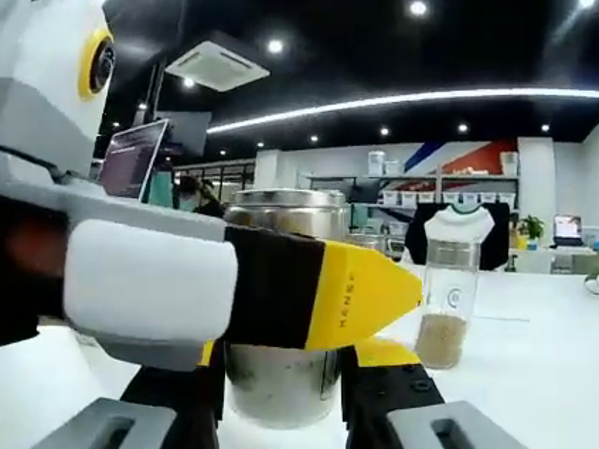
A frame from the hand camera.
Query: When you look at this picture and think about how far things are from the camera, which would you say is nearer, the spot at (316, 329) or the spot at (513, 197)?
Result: Checking the spot at (316, 329) against the spot at (513, 197), the one with less depth is the spot at (316, 329).
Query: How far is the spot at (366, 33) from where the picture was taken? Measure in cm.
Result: The distance between the lens and the spot at (366, 33) is 265.1 centimetres.
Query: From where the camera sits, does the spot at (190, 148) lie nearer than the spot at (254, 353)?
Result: No
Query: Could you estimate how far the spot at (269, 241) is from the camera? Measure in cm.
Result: The image puts the spot at (269, 241) at a depth of 6.2 centimetres.
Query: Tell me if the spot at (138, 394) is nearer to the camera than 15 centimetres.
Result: Yes
